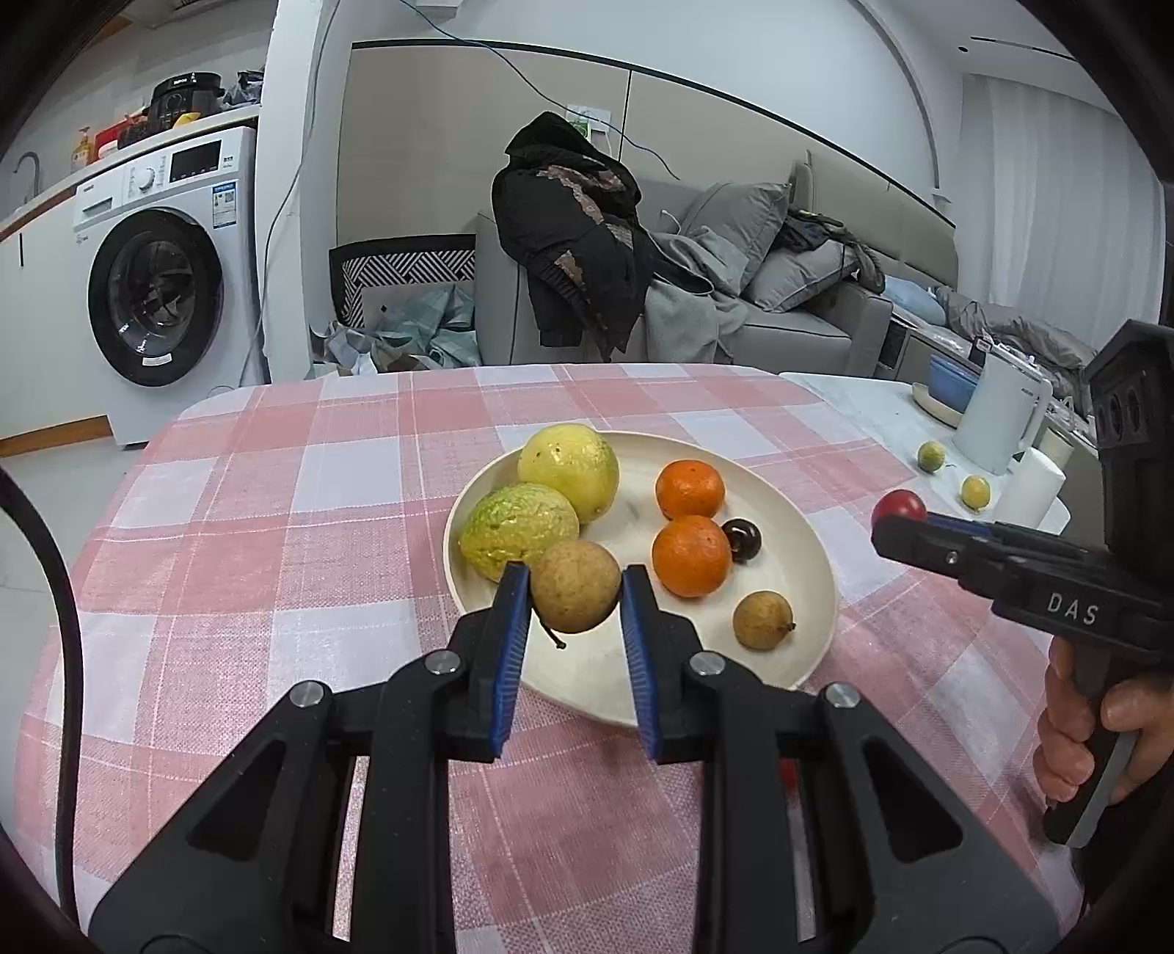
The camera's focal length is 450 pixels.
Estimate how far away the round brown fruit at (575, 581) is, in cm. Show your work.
Real size ~ 2.5 cm
Opposite edges: (573, 540), (578, 634)
Size in the image = sqrt((578 - 573)**2 + (634 - 540)**2) = 94 px
Distance = focal length * real size / size in the image = 450 * 2.5 / 94 = 12.0 cm
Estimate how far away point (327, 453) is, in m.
0.290
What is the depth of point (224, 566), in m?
0.190
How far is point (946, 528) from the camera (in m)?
0.133
